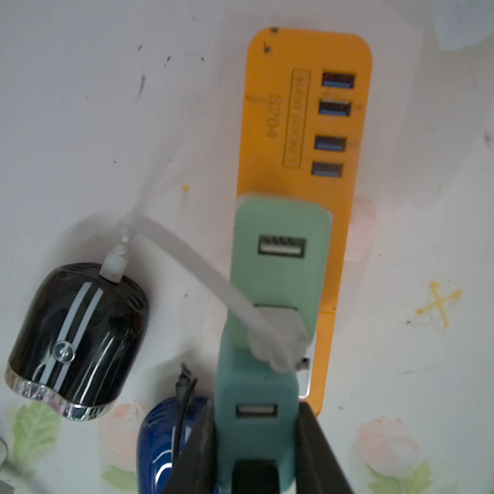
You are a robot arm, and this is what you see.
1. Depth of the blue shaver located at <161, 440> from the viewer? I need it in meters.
0.151 m
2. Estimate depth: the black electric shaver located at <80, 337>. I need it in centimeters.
13.9 cm
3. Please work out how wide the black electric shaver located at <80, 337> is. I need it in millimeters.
58 mm
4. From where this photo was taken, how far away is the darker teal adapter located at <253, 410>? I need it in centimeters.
7.7 cm
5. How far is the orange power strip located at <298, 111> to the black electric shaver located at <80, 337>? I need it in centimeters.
14.3 cm
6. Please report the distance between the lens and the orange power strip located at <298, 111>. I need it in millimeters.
113 mm
